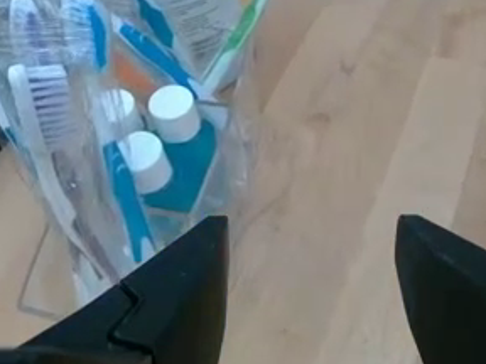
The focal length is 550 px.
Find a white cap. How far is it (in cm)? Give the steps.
Location: (140, 147)
Endpoints: (135, 132), (159, 189)
Apparent span = √((159 - 135)² + (189 - 132)²) = 62 px
Physical span ≈ 2.9 cm
Distance = focal length · physical span / apparent span = 550 · 2.9 / 62 = 25.7 cm
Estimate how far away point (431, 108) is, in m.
0.37
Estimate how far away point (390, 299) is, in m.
0.29
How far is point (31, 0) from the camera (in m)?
0.21
